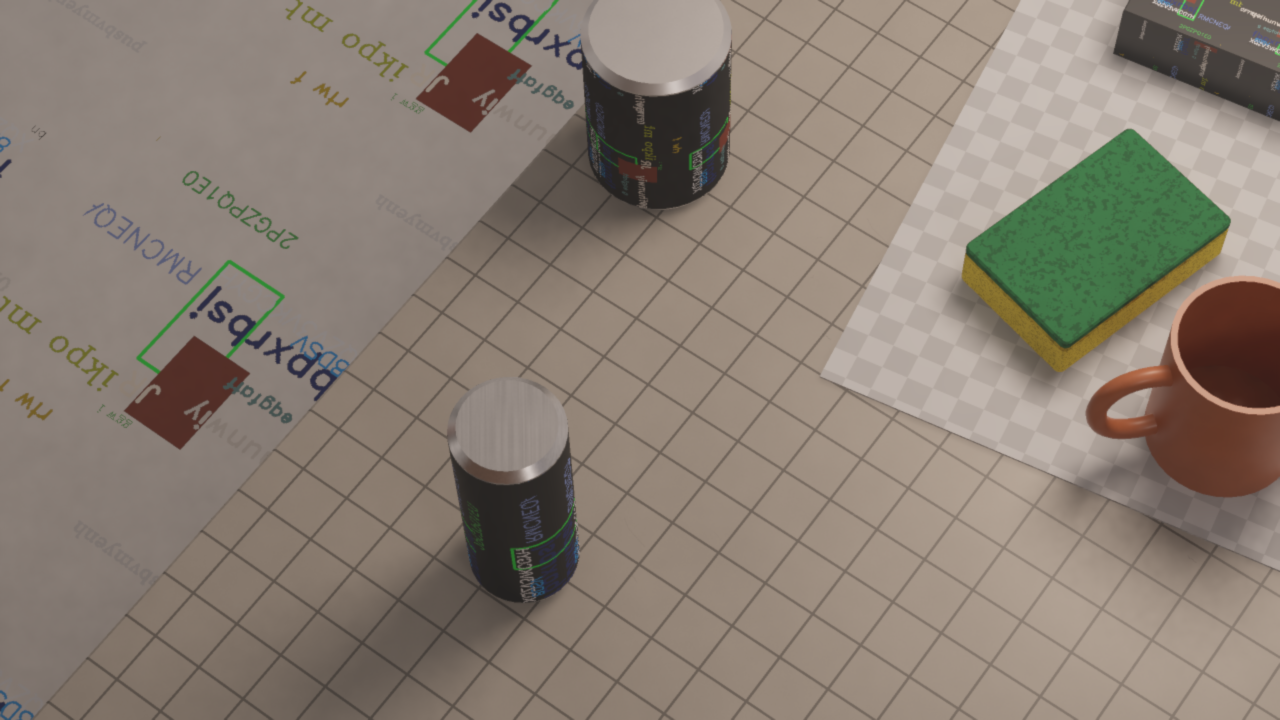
The distance separating the sponge seen at (1094, 249) and the mug seen at (1227, 366) is roughly 0.09 meters.
The distance from the camera to pixel (513, 70) is 2.37 meters.
The distance from the camera to pixel (480, 105) is 2.35 meters.
Between pixel (513, 70) and the can seen at (515, 488), the distance is 1.28 meters.
Along the camera's viewing axis, the can seen at (515, 488) is 1.13 meters out.
